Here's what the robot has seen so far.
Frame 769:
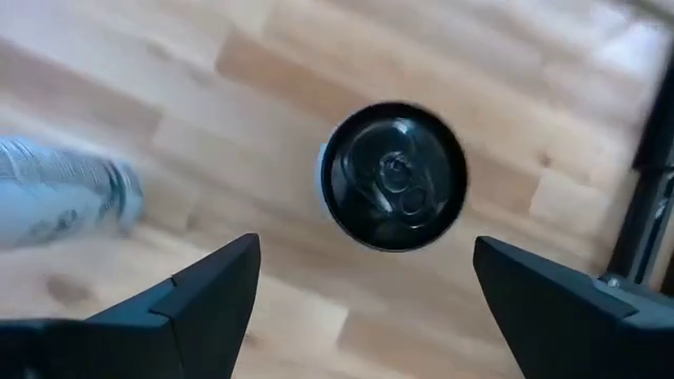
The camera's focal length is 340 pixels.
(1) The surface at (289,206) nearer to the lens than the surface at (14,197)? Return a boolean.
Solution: false
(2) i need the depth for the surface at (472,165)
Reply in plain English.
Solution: Its depth is about 29.3 cm.
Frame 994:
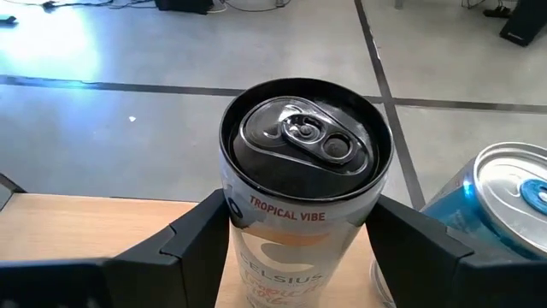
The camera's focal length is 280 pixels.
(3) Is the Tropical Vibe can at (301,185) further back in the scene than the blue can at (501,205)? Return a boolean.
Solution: false
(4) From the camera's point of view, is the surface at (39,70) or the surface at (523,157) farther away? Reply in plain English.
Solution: My answer is the surface at (39,70).
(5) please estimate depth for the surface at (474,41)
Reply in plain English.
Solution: Roughly 248.5 cm.
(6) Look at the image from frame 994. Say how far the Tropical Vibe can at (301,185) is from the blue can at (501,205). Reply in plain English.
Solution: 7.8 cm or so.
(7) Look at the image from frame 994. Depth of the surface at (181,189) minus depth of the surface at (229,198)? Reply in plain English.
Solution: 133.2 cm.
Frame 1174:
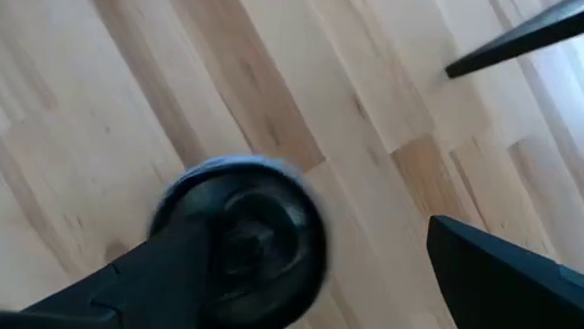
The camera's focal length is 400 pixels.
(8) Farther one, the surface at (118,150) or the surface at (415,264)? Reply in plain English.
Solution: The surface at (415,264) is the more distant one.
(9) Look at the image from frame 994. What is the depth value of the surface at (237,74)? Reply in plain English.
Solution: Somewhere near 202.3 cm.
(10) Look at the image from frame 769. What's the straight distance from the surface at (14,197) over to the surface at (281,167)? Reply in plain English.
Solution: About 16.0 cm apart.
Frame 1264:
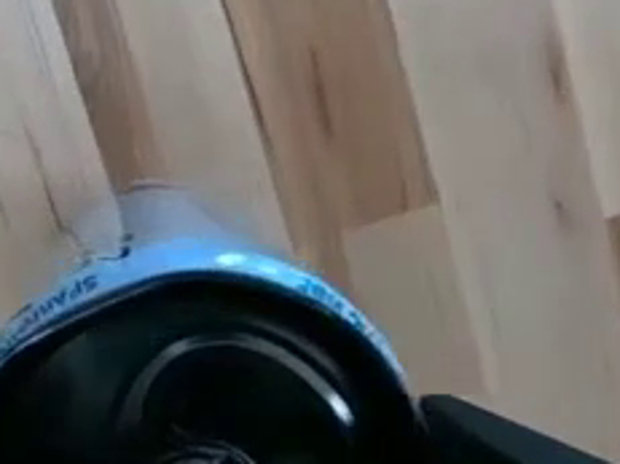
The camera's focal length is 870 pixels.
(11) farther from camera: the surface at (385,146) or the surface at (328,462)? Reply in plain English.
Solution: The surface at (385,146) is the more distant one.
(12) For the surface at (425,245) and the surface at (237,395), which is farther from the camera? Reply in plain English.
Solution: I think the surface at (425,245).
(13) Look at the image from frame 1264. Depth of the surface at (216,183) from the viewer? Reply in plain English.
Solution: Around 25.0 cm.
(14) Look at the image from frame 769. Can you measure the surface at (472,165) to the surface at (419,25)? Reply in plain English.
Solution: Estimated: 12.9 cm.
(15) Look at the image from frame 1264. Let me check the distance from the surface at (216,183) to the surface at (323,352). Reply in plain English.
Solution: Around 16.0 cm.
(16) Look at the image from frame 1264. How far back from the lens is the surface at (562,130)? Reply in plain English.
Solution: I'd estimate 26.8 cm.
